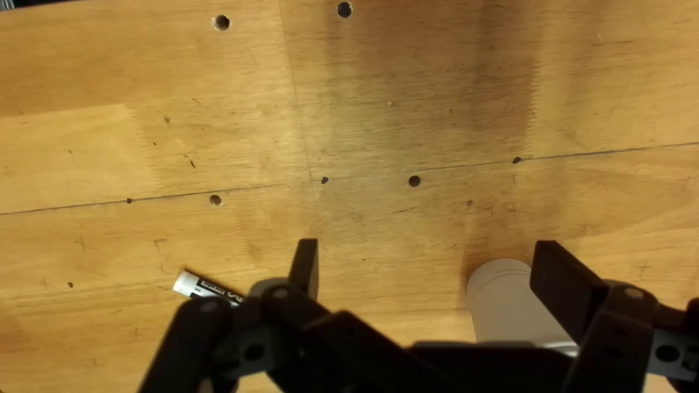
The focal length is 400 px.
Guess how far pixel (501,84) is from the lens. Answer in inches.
10.9 in
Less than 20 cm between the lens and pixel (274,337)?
Yes
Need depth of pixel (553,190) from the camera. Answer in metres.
0.315 m
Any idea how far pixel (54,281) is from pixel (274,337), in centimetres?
35.3 cm
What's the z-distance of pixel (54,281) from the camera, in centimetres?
36.3 cm
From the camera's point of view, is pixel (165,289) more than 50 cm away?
No
